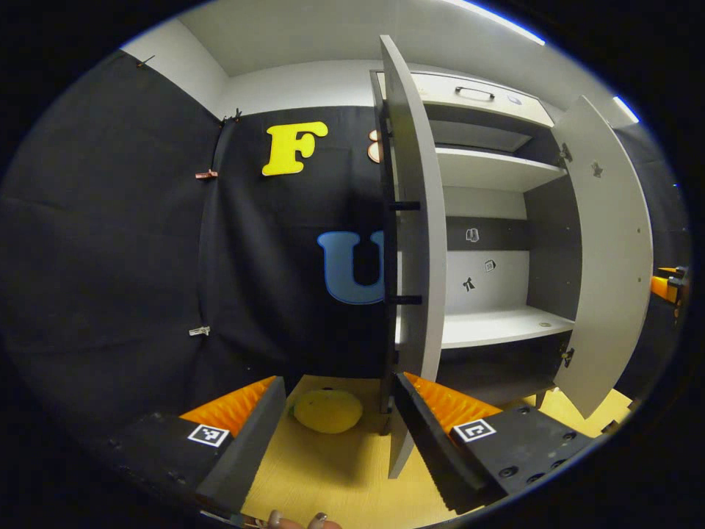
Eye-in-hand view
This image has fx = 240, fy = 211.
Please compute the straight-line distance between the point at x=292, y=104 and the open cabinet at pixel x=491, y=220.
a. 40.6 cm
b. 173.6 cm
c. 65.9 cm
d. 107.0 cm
d
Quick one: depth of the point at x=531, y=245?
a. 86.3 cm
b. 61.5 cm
b
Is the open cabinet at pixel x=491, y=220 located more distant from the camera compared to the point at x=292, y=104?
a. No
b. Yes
a
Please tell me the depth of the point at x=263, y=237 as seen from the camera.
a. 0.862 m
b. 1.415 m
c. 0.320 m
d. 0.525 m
a
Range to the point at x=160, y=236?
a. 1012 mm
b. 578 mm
b
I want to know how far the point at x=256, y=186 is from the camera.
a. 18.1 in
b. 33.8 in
b
